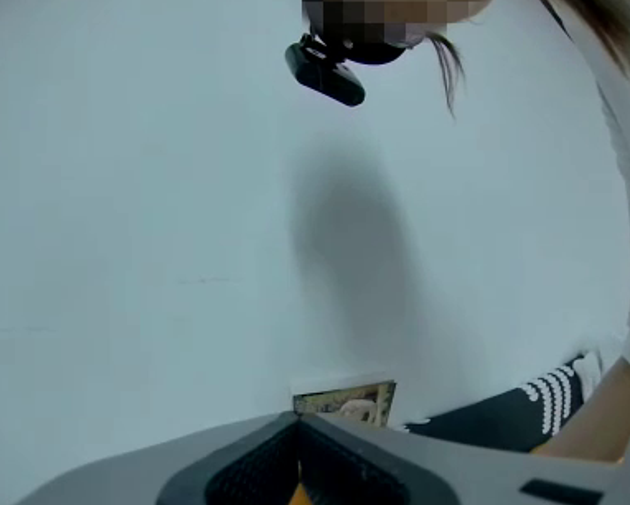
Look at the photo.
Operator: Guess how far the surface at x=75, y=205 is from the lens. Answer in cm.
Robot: 37.0 cm
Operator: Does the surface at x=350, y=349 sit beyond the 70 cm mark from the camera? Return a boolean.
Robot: false
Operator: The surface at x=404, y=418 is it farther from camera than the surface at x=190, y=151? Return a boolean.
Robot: true
